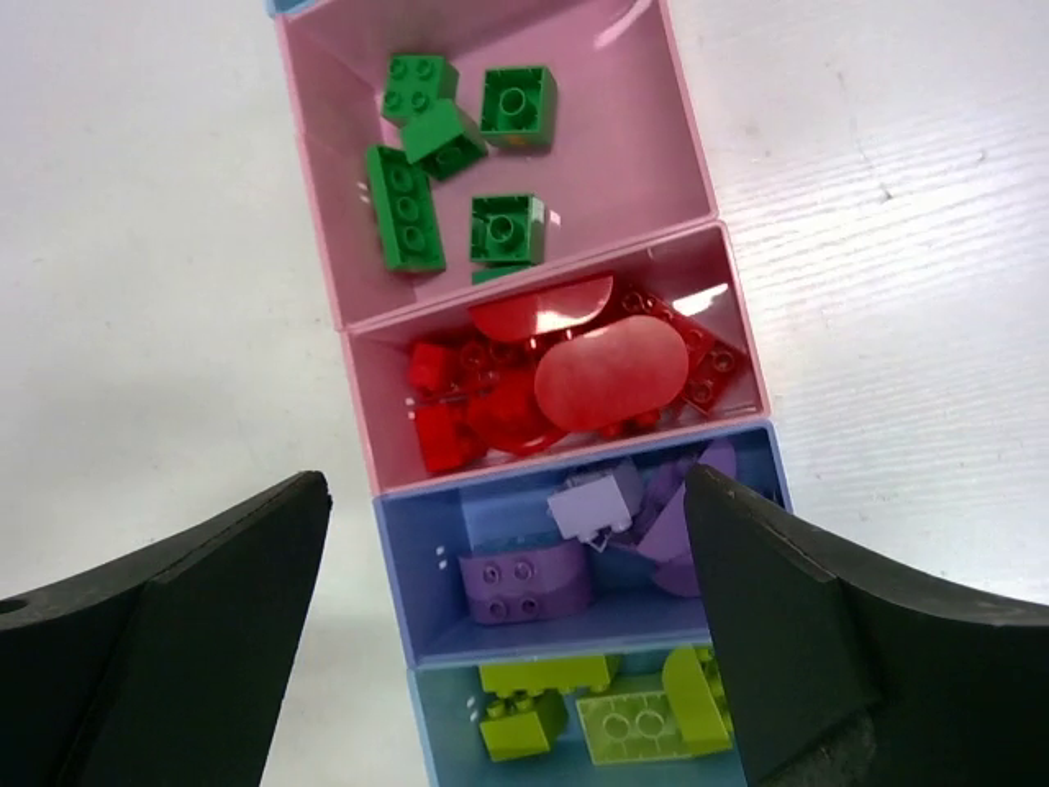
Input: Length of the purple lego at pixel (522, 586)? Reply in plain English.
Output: In the real world, the longest dimension of the purple lego at pixel (522, 586) is about 5.9 centimeters.
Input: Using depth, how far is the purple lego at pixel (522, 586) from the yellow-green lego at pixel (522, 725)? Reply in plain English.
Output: Going straight from the purple lego at pixel (522, 586) to the yellow-green lego at pixel (522, 725) covers 7.0 centimeters.
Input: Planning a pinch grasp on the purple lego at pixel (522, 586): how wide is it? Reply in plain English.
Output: The span of the purple lego at pixel (522, 586) from edge to edge is 3.1 centimeters.
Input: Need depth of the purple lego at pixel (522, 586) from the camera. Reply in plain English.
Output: Relative to the camera, the purple lego at pixel (522, 586) sits at a depth of 29.4 centimeters.
